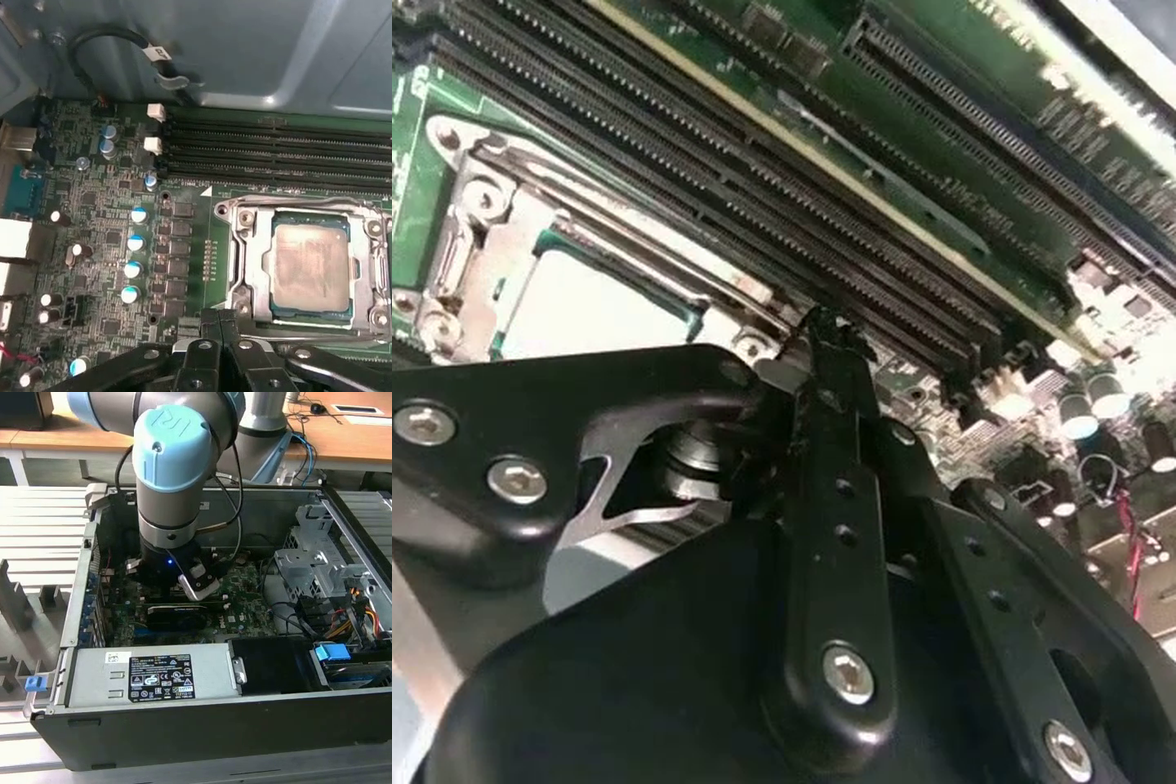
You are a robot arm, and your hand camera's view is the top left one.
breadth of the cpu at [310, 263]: 4 cm
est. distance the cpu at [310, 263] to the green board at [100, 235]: 11 cm
